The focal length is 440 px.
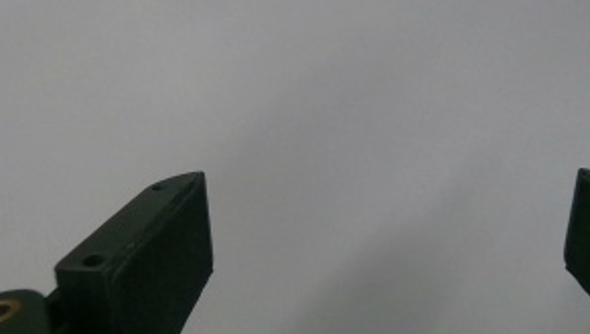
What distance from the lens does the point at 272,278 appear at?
154 millimetres

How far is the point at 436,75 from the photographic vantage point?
0.18m

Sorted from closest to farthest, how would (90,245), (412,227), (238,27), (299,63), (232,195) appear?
(90,245) < (412,227) < (232,195) < (299,63) < (238,27)

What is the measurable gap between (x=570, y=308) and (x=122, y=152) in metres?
0.18

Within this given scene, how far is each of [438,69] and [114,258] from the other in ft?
0.49

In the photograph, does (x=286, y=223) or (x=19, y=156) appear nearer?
(x=286, y=223)

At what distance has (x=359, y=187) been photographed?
16.2 centimetres

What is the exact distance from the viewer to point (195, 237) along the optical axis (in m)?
0.09

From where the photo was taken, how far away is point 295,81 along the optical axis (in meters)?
0.20

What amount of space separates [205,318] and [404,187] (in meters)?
0.08

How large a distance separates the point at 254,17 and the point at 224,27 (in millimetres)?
16

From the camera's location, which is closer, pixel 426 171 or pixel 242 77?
pixel 426 171

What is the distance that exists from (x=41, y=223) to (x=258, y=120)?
0.10m

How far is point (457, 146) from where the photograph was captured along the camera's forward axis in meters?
0.16

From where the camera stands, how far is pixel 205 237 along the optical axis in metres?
0.10

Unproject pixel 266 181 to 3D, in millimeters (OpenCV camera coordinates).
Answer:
(-11, 5, 173)

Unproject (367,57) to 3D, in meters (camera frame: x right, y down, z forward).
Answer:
(0.032, -0.048, 0.191)

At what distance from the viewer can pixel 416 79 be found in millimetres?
179

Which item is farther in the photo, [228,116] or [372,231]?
[228,116]

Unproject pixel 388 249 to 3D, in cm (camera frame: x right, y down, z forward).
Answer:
(3.2, 2.8, 14.8)

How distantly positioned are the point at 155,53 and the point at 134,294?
6.99 inches

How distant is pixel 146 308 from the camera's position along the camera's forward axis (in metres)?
0.07

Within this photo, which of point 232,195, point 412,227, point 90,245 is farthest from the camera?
point 232,195
